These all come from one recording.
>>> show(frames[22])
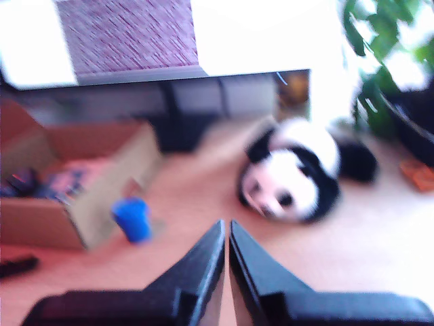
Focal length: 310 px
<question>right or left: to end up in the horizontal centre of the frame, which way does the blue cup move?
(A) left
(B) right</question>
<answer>B</answer>
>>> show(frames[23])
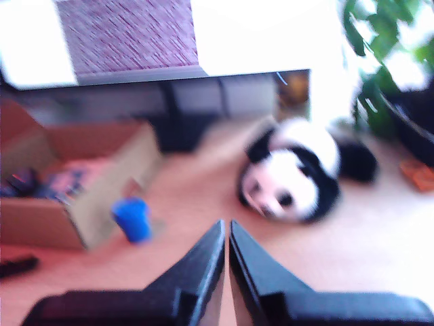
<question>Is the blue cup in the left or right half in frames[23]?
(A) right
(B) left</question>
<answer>B</answer>
